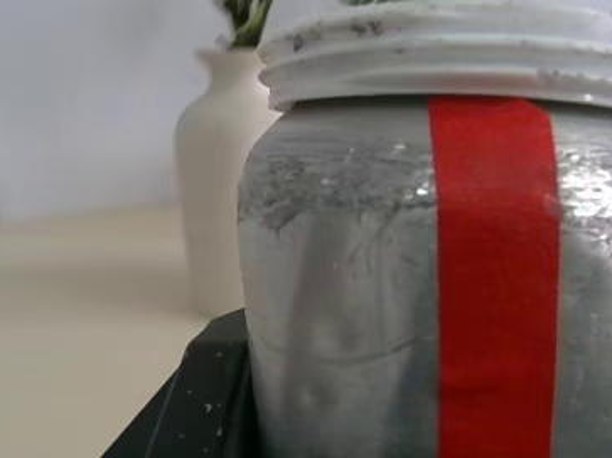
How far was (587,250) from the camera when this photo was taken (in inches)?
2.16

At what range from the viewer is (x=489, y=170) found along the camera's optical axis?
0.06m

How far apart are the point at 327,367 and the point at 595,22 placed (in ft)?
0.13

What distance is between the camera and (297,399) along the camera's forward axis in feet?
0.20

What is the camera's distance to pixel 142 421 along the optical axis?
6.6 cm

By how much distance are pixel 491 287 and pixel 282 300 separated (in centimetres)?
1.9

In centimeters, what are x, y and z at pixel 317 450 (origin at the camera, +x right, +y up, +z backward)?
(0.1, -2.1, -6.2)

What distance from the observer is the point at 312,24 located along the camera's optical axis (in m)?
0.07

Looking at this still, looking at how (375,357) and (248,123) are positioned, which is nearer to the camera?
(375,357)

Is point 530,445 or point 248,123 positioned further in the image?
point 248,123

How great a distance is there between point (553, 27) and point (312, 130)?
0.02m

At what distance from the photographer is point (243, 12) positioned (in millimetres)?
347

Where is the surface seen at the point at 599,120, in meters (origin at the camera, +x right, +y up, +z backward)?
(0.028, 0.010, -0.062)

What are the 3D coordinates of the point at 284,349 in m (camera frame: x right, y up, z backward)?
(-0.002, -0.011, -0.063)

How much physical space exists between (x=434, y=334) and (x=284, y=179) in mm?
20

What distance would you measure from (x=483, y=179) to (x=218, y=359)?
3.6 cm

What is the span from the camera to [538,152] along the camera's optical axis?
0.06 m

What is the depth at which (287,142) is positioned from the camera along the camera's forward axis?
0.212ft

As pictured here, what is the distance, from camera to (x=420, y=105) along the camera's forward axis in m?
0.06
